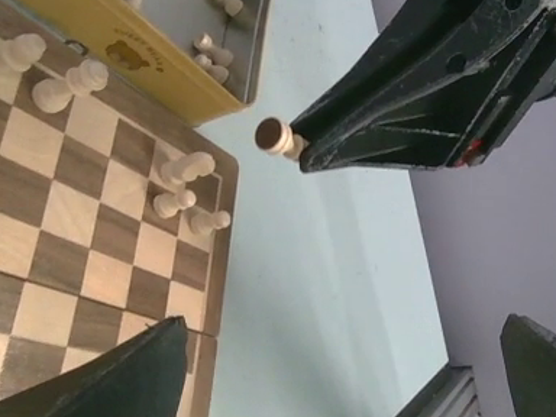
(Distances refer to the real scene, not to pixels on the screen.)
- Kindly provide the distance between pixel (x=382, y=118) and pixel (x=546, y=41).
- 0.076 meters
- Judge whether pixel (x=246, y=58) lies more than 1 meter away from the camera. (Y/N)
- N
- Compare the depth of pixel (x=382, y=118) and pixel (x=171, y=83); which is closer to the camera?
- pixel (x=382, y=118)
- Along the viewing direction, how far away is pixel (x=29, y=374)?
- 0.294 meters
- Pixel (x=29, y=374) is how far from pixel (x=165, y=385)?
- 0.194 meters
